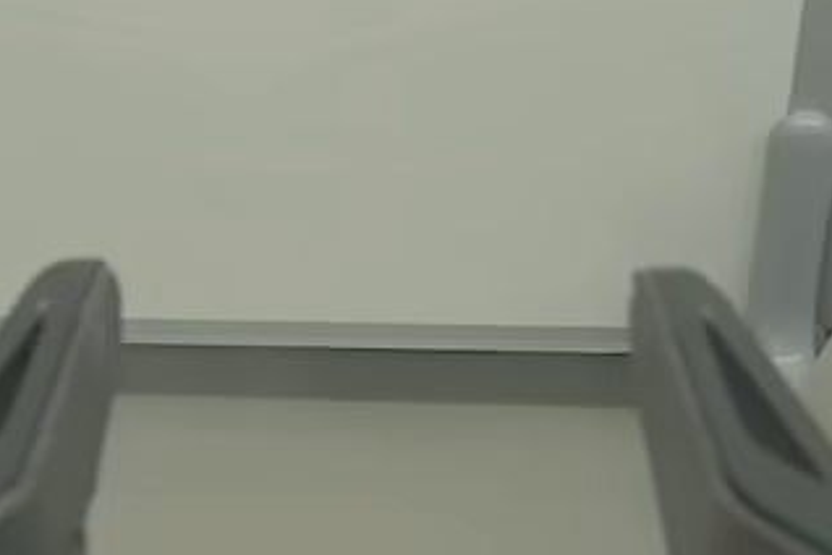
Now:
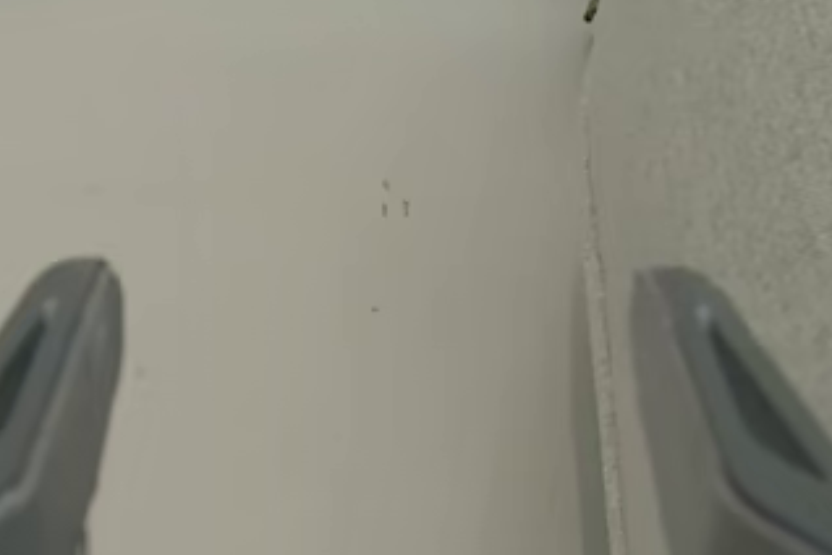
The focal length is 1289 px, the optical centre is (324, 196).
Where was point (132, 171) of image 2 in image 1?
out of view
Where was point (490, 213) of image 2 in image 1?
out of view
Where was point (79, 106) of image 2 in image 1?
out of view
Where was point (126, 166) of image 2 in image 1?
out of view
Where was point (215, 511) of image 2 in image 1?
out of view
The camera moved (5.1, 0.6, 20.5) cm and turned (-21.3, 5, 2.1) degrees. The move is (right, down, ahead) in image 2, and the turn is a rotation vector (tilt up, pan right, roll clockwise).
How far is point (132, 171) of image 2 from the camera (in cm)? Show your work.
Match in image 1: out of view, so can't triangulate
Depth ≈ 53.6 cm
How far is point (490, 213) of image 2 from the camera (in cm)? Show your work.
Match in image 1: out of view, so can't triangulate
Depth ≈ 51.6 cm
